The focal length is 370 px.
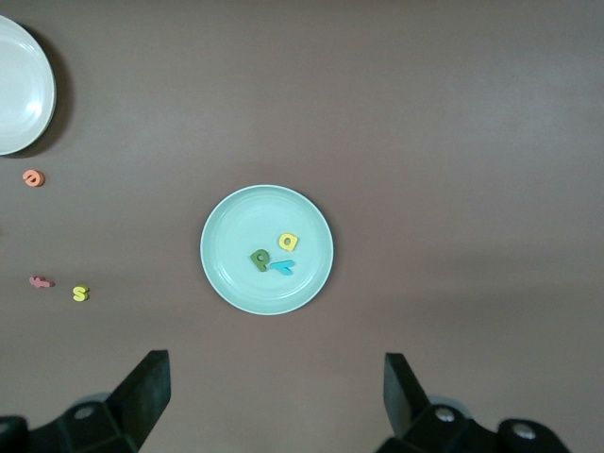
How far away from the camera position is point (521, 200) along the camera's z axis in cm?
54.5

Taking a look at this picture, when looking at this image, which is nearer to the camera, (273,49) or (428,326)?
(273,49)

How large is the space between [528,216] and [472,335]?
0.204 metres

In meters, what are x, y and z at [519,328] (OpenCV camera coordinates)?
(0.340, 0.159, 0.572)

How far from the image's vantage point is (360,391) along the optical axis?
0.597m

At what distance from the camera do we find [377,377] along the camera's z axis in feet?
1.944

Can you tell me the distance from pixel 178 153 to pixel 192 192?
63 mm

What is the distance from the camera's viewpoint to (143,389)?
12.5 cm

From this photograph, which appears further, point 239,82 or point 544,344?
point 544,344

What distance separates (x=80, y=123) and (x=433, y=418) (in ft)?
2.059

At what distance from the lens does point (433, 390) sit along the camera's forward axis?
591mm

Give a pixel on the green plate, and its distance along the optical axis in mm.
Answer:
(230, 275), 572 mm

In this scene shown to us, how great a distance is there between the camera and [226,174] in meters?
0.557

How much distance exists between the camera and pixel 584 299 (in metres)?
0.562

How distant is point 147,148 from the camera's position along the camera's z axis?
556mm

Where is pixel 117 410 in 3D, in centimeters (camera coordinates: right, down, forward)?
(-5.8, 5.6, 11.2)

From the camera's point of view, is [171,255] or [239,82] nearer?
[239,82]

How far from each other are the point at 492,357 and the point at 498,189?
0.267 meters
